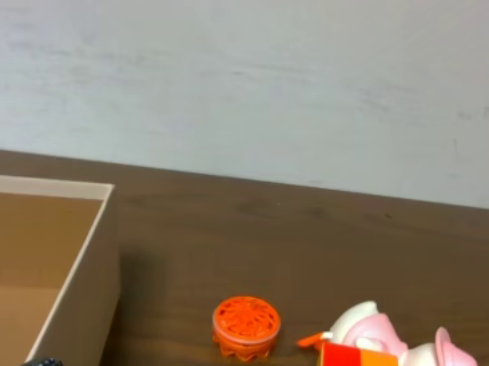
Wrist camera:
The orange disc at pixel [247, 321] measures 4.8 centimetres across.
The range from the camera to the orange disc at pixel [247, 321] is 33.1 centimetres.
